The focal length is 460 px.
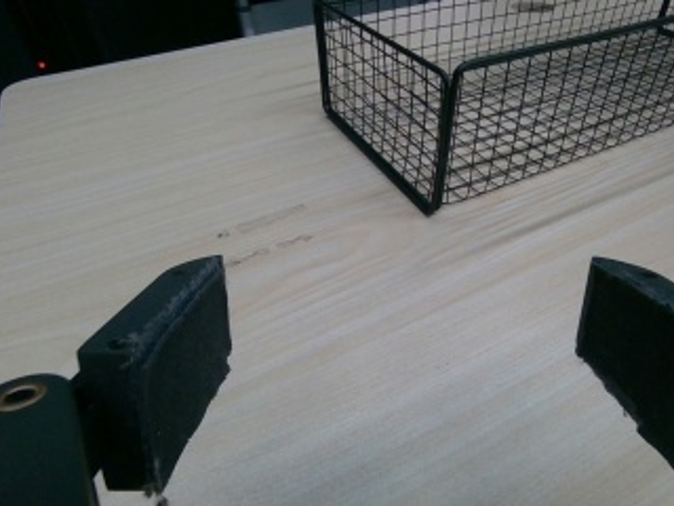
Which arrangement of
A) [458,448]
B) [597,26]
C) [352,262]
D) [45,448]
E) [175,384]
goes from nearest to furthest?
[45,448]
[175,384]
[458,448]
[352,262]
[597,26]

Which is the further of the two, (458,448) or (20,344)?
(20,344)

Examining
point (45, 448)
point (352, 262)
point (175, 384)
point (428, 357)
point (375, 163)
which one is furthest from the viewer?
point (375, 163)

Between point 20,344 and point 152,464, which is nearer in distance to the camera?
point 152,464

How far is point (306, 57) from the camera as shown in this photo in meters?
0.433

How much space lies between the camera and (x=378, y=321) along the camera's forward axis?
0.205 metres

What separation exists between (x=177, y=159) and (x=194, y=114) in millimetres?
64

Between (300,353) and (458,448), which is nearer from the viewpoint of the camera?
(458,448)

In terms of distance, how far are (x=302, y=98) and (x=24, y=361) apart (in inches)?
10.38

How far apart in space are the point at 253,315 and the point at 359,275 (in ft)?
0.176

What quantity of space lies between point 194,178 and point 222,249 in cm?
7.6

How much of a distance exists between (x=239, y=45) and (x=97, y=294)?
333 millimetres

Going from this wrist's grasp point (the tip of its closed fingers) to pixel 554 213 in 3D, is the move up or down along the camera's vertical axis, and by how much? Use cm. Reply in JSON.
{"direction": "up", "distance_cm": 2.9}

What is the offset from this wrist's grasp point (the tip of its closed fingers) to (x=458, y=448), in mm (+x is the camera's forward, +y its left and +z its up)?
(48, -27, -62)

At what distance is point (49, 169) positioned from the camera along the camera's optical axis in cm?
31.9

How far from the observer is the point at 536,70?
14.95 inches

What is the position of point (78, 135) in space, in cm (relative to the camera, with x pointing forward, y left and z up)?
(35.1, 19.2, 8.7)

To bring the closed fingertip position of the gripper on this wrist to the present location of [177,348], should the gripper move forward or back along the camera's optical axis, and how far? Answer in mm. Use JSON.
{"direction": "back", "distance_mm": 37}

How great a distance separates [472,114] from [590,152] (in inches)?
3.44

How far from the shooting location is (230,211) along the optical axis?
0.270 metres

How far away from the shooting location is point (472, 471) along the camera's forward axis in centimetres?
15.5

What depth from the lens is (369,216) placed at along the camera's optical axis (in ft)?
0.848

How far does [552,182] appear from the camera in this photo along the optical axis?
0.268 metres

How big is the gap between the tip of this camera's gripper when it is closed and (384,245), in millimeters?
128

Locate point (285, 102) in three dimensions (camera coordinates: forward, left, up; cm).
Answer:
(36.9, 4.1, 12.0)

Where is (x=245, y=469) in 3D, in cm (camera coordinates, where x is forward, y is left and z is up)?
(16.3, 3.2, -7.6)

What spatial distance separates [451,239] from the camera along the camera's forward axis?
0.239m
